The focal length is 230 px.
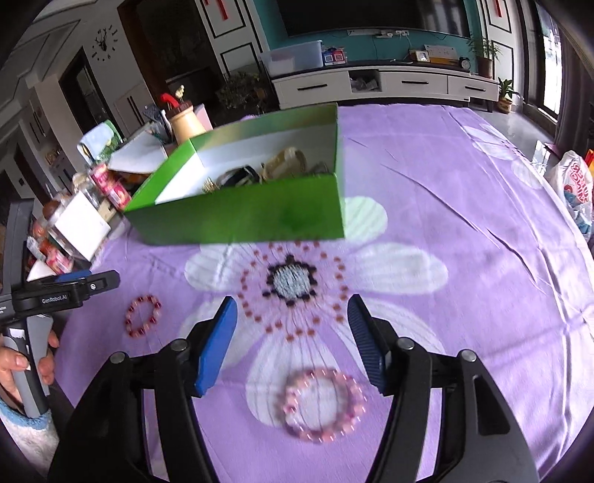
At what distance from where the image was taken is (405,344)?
7.0 cm

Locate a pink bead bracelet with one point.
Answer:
(323,405)

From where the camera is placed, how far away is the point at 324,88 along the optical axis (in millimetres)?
1496

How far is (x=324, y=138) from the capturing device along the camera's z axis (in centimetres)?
33.6

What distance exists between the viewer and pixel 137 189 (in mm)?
495

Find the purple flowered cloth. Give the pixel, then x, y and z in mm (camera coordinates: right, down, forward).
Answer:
(464, 230), at (172, -11, 184)

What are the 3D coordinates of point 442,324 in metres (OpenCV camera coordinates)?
(0.113, 0.063, 0.138)

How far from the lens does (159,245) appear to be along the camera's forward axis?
0.284 m

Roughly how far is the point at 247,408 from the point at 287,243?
6.24 inches

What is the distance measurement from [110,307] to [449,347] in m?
0.389

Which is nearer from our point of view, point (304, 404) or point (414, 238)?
point (304, 404)

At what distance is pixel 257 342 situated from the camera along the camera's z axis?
0.560 feet

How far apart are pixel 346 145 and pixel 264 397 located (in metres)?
0.352

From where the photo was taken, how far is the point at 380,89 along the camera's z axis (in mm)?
1427

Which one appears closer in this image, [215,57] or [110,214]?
[110,214]

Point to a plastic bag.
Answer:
[575, 186]

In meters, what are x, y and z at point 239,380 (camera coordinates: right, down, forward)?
(-0.042, 0.108, 0.151)

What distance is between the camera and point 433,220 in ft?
0.666

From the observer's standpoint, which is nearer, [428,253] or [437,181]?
[428,253]

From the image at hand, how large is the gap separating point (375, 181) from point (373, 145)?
100 mm
